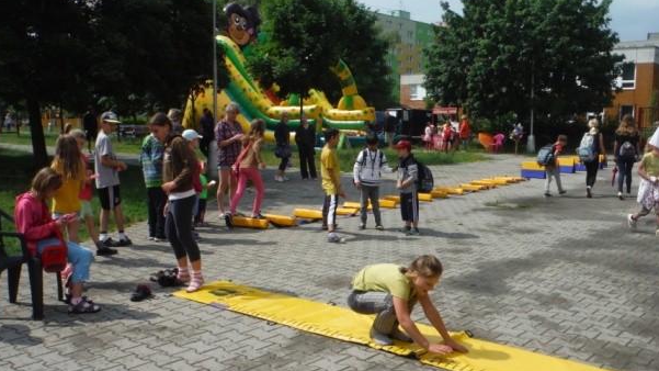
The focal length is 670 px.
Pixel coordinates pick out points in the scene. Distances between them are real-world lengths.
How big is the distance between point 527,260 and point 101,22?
42.9ft

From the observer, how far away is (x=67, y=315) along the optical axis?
5991 mm

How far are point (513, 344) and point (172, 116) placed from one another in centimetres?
630

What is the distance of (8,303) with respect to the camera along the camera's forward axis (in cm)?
632

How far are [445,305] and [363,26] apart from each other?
161 feet

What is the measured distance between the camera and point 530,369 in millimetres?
4701

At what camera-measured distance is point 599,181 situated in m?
19.3

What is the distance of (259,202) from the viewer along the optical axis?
10935mm

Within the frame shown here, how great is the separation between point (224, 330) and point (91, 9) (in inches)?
570

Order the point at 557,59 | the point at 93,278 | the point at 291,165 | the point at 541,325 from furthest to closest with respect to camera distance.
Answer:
the point at 557,59, the point at 291,165, the point at 93,278, the point at 541,325

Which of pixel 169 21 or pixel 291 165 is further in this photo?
pixel 291 165

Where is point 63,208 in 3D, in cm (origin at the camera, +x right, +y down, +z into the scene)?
(-292, 25, 725)

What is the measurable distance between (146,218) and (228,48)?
64.5 feet

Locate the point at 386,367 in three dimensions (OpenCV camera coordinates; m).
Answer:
(0.41, 1.30, 4.78)

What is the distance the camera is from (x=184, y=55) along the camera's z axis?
19.0m

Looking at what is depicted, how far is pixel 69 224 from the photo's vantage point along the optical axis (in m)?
6.90

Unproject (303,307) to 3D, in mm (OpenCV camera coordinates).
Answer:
(-245, 1136, 6179)

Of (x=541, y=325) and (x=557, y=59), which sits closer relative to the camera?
(x=541, y=325)

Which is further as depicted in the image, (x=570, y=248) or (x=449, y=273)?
(x=570, y=248)

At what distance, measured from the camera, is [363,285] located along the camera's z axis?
5.34 meters

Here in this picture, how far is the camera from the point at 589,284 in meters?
7.23

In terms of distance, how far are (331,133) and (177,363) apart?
5732 millimetres

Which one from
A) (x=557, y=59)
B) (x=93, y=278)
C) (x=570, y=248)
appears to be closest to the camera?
(x=93, y=278)
